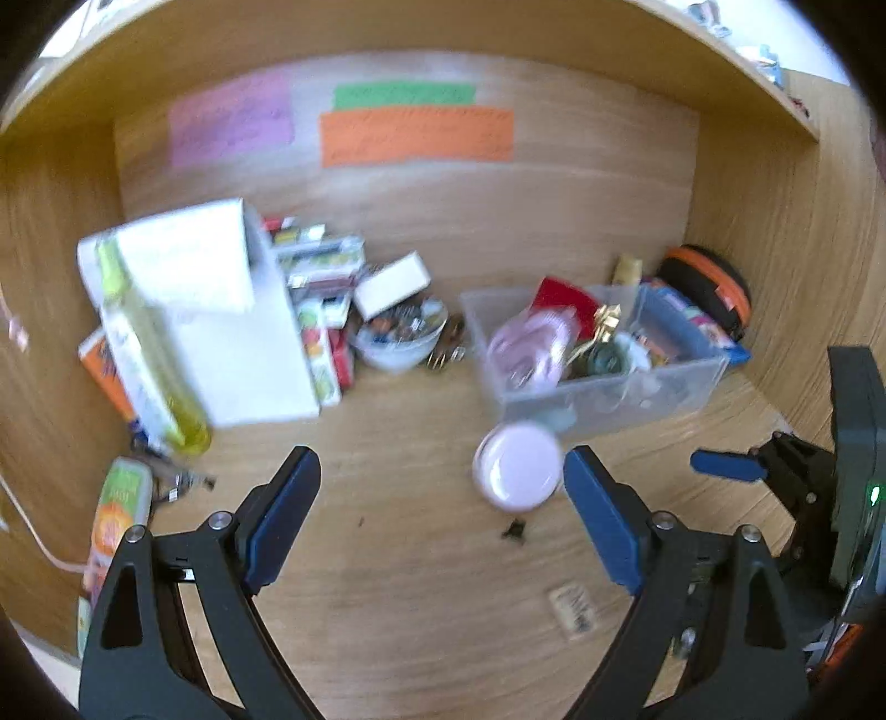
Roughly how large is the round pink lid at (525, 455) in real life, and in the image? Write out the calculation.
Actual size ≈ 6.2 cm
Edges: (489, 502), (547, 429)
Size in the image = √((547 - 489)² + (502 - 429)²) = 93 px
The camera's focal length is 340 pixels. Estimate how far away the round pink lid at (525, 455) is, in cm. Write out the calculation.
Depth = focal length × actual size / size in the image = 340 × 6.2 / 93 = 22.7 cm
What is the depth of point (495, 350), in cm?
30.2
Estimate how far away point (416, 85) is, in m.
0.261
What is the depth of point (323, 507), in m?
0.235
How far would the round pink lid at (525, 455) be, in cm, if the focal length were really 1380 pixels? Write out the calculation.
Depth = focal length × actual size / size in the image = 1380 × 6.2 / 93 = 92.0 cm
